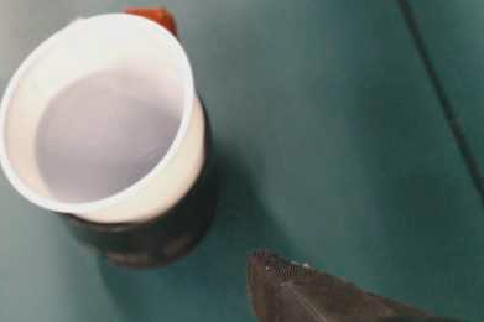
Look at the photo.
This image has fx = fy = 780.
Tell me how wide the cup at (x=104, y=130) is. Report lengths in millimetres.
That'd be about 98mm.
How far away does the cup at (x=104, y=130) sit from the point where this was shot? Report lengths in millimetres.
Its depth is about 323mm.
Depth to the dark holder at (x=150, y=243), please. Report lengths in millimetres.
It's roughly 314mm from the lens.
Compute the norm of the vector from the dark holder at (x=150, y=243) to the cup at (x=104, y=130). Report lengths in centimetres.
About 5.2cm apart.
